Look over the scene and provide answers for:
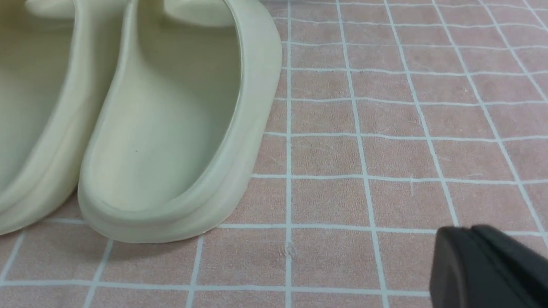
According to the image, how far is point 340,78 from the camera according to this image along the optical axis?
1.258ft

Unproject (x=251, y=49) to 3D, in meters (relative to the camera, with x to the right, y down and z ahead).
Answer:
(-0.015, -0.069, 0.309)

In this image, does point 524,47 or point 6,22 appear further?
point 524,47

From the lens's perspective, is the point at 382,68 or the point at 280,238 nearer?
the point at 280,238

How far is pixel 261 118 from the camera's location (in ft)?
1.026

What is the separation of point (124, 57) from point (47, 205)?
0.340ft

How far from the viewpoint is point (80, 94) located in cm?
29.7

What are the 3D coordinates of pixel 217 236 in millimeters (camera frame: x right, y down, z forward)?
(-32, 47, 271)

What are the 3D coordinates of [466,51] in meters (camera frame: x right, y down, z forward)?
(0.169, -0.090, 0.415)

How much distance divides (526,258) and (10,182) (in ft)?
0.826

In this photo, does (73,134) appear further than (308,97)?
No

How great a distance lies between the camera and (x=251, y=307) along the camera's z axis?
240mm

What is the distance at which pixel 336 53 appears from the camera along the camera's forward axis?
411 mm

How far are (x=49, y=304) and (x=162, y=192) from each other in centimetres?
7.9

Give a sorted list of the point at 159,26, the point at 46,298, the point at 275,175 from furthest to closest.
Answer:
the point at 159,26
the point at 275,175
the point at 46,298

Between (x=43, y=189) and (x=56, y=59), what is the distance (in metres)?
0.136

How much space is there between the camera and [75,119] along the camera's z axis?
0.952 feet

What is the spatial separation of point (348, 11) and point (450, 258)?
0.407m

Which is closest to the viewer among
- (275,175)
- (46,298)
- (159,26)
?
(46,298)

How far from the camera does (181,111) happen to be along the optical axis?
317mm

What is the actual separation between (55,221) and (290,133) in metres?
0.160

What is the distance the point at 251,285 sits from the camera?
0.249 meters

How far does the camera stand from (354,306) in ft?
0.791
